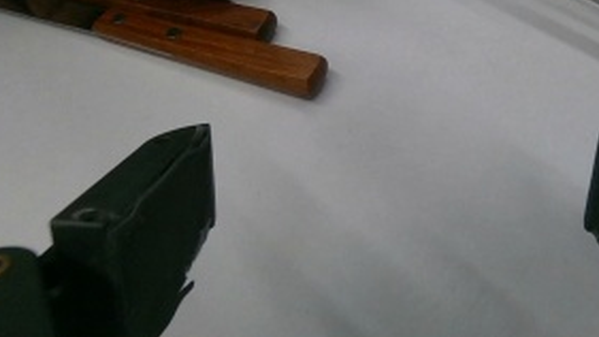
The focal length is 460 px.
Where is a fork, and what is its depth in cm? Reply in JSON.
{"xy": [205, 33], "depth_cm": 17.8}
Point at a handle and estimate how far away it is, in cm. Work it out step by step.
Position in the image: (286, 69)
Edge pixels: (204, 67), (214, 32)
Size in the image = √((214 − 204)² + (67 − 32)²) = 36 px
Physical size ≈ 1.4 cm
Distance = focal length × physical size ÷ size in the image = 460 × 1.4 ÷ 36 = 17.9 cm
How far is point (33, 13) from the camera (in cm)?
19.9
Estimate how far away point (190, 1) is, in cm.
18.8
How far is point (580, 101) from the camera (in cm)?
16.1
